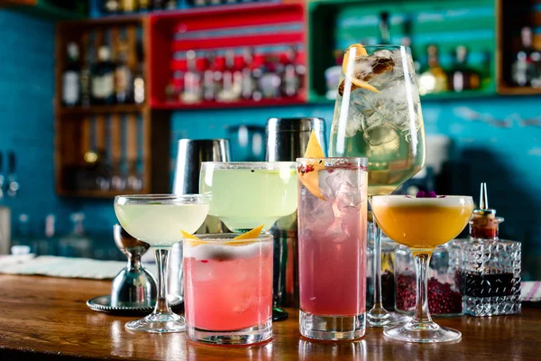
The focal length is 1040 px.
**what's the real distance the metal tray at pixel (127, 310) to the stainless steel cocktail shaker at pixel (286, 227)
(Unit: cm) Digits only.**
17.5

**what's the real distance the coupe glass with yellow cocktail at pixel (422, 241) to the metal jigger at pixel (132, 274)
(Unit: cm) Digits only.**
31.0

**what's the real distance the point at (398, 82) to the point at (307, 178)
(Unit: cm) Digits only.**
13.6

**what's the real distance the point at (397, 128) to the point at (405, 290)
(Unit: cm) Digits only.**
16.1

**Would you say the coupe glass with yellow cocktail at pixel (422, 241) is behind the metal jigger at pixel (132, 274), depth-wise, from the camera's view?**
Nope.

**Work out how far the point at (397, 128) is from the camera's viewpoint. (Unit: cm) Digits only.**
95.3

